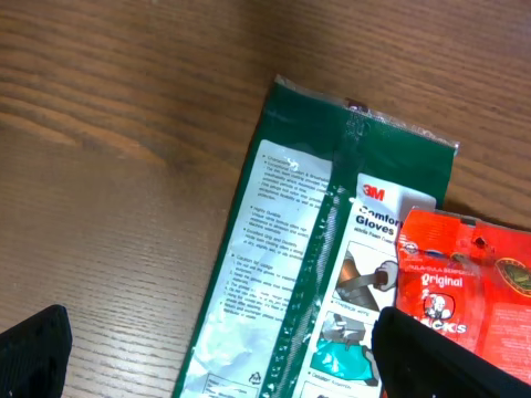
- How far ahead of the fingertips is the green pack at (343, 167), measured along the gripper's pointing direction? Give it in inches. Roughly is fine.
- Along the tool axis, the green pack at (343, 167) sits beyond the tool tip by 6 in.
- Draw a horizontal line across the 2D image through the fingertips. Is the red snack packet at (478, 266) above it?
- Yes.
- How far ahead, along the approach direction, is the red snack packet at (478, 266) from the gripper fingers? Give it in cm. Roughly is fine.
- To be level with the red snack packet at (478, 266), the gripper must still advance 11 cm.
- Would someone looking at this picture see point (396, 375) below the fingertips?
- Yes.
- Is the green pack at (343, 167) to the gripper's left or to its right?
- Aligning the TCP with the green pack at (343, 167) requires a shift to the right.
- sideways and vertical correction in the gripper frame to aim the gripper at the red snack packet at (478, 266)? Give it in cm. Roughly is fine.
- The alignment correction needed for the red snack packet at (478, 266) in the tool frame is 17 cm right and 7 cm down.
